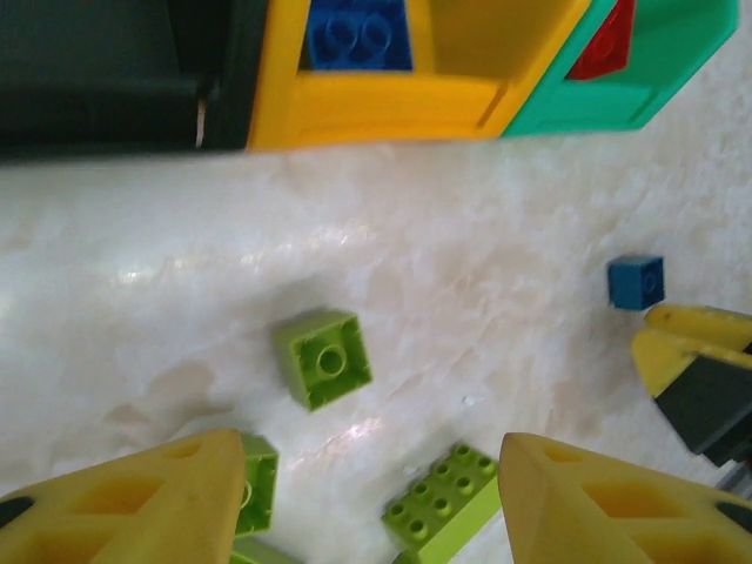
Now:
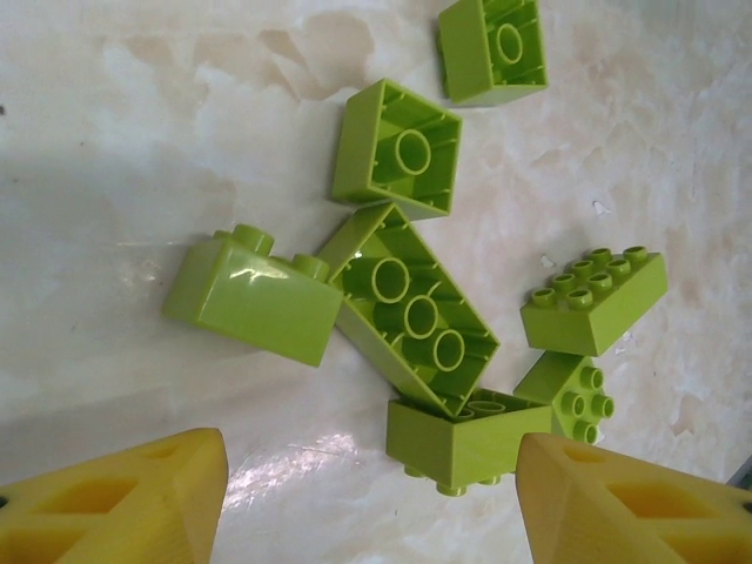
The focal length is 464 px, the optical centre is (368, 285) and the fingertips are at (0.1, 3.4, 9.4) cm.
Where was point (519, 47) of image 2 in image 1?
[342, 359]
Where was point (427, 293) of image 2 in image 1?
out of view
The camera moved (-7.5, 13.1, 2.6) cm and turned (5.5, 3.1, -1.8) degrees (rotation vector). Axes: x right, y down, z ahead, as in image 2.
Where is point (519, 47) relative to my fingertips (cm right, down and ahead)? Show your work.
In image 1: (342, 359)
Lens distortion: small
With the camera's turn undone = (342, 359) rotated by (-5.5, -3.1, 1.8) degrees = (313, 405)
Disparity in y = 405 - 47 = 358 px
Pixels from centre = 405 - 285 = 120 px
Depth = (focal length · move down - pixels from centre · move ahead) / disparity = (464 · 13.1 - 120 · 2.6) / 358 = (6078.4 - 312) / 358 = 5766.4 / 358 = 16.1 cm
Right of the camera ≈ 5.3 cm
Down from the camera ≈ -8.4 cm
Offset = (right, down, depth) - fingertips = (5.3, -8.4, 16.1) - (0.1, 3.4, 9.4) = (5.2, -11.8, 6.7) cm
Is that point where the fingertips would close? no
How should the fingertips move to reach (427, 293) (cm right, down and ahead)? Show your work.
In image 1: out of view, so can't triangulate
Depth by eye ≈ 14.3 cm
Right of the camera = (x - centre x) · depth / focal length = (427 - 368) · 14.3 / 464 = 1.8 cm
Down from the camera = (y - centre y) · depth / focal length = (293 - 285) · 14.3 / 464 = 0.2 cm
Offset = (right, down, depth) - fingertips = (1.8, 0.2, 14.3) - (0.1, 3.4, 9.4) = (1.7, -3.2, 4.9) cm
Is that point where the fingertips would close? no
